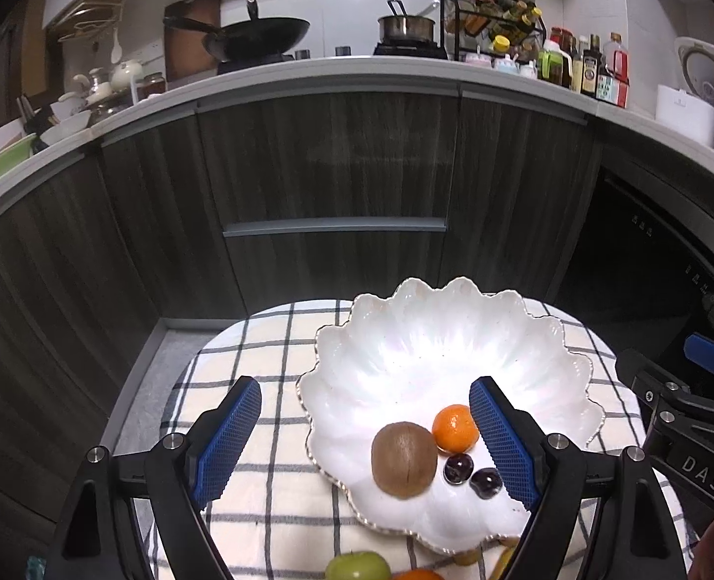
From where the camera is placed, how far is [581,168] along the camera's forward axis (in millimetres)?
595

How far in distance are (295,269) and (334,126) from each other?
0.403 metres

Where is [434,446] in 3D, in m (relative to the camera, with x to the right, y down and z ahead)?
(0.062, 0.128, 0.220)

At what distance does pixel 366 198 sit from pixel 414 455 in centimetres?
60.8

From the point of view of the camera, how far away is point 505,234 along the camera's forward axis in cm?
74.5

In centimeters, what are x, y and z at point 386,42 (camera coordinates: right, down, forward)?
(7.5, -69.1, 63.8)

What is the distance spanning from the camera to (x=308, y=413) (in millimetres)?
233

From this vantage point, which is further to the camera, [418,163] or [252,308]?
[252,308]

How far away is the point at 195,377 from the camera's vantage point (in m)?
0.329

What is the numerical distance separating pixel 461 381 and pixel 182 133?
2.524 ft

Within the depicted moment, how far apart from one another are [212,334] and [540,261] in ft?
3.725

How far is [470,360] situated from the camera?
1.093ft

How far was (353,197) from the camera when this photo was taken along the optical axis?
2.316 ft

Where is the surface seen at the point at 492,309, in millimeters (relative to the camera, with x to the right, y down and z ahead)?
(160, 22, 335)

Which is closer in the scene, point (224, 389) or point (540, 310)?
point (224, 389)

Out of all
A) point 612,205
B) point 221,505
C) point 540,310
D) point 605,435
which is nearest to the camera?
point 221,505

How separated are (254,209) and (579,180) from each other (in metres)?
0.866

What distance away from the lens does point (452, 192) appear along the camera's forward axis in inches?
26.85

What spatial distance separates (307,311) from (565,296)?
0.796m

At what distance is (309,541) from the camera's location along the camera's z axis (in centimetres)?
19.2

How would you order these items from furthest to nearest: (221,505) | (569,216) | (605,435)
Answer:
(569,216)
(605,435)
(221,505)

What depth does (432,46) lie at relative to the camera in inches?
24.86

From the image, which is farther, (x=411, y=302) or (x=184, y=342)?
(x=184, y=342)
